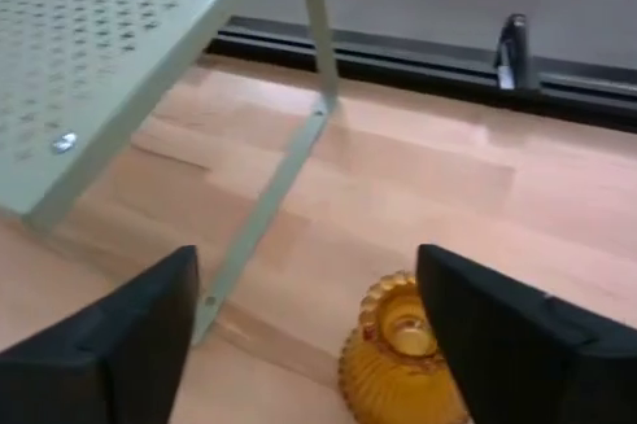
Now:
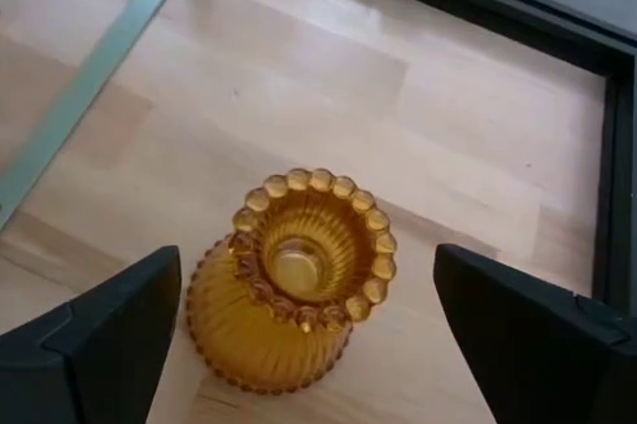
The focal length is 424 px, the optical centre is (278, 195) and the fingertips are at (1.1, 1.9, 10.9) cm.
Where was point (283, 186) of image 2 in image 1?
[392, 282]
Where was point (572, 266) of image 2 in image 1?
out of view
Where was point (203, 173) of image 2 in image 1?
[346, 270]
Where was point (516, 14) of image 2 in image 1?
[620, 111]
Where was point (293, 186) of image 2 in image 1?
[399, 282]
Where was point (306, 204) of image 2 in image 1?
[411, 293]
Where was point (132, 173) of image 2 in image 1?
[298, 273]
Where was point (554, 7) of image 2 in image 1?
out of view
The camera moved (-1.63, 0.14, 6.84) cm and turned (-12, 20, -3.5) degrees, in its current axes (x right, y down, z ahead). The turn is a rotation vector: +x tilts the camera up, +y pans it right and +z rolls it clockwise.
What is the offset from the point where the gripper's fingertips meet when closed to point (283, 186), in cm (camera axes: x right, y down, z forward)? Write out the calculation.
Match in image 1: (392, 282)
Lens distortion: small
Corrected for the turn = (392, 282) rotated by (12, -20, 3.5) degrees = (238, 192)
Shift in x = 238 - 283 = -45 px
Pixels from centre = 238 - 278 = -40 px
Depth = (focal length × move right - pixels from centre × move ahead) / shift = (424 × (-1.63) - (-40) × 6.84) / (-45) = (-691.12 - (-273.6)) / (-45) = -417.52 / (-45) = 9.3 cm
Right of the camera = (x - centre x) × depth / focal length = (283 - 278) × 9.3 / 424 = 0.1 cm
Down from the camera = (y - centre y) × depth / focal length = (186 - 195) × 9.3 / 424 = -0.2 cm
Offset = (right, down, depth) - fingertips = (0.1, -0.2, 9.3) - (1.1, 1.9, 10.9) = (-1.0, -2.1, -1.6) cm
Would the fingertips close on that exact spot? no
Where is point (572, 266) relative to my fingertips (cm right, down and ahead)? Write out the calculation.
Match in image 1: out of view, so can't triangulate
Estimated depth ≈ 20.3 cm
Right of the camera ≈ 14.3 cm
Down from the camera ≈ 3.5 cm
Offset = (right, down, depth) - fingertips = (14.3, 3.5, 20.3) - (1.1, 1.9, 10.9) = (13.2, 1.6, 9.4) cm
Would the fingertips close on that exact spot? no
